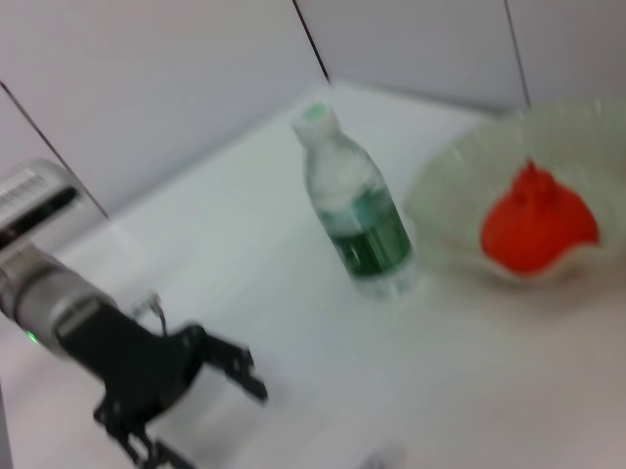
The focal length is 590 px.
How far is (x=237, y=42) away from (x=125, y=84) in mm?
170

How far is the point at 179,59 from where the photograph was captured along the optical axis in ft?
2.76

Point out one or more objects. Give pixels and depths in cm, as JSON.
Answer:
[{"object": "orange", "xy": [538, 223], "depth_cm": 42.0}]

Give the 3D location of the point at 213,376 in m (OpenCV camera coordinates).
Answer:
(-0.092, 0.122, 0.514)

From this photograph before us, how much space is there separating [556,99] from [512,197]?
7.24 inches

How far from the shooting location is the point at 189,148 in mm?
897

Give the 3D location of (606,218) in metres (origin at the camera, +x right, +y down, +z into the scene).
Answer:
(0.225, -0.014, 0.468)

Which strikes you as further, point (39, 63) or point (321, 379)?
point (39, 63)

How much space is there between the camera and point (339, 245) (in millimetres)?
474

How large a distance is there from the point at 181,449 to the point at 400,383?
0.18m

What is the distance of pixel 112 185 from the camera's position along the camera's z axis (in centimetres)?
86.9

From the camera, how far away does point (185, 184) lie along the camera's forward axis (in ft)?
2.81

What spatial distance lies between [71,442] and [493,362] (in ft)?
1.21

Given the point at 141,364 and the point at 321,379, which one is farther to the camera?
the point at 321,379

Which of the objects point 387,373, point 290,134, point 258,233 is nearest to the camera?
point 387,373

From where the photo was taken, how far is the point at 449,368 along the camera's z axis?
0.42 m

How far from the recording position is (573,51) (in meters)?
0.53

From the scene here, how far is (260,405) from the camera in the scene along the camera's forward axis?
466mm
